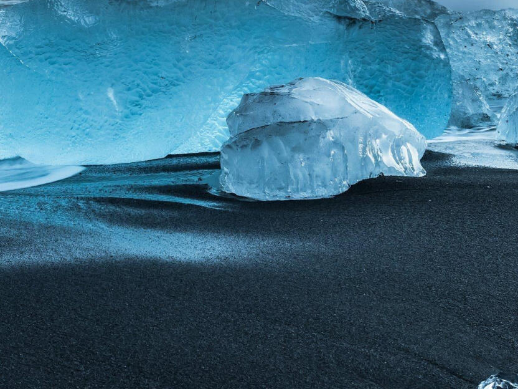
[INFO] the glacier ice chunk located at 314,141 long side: 0.8 m
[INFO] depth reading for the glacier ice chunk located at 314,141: 3.2 m
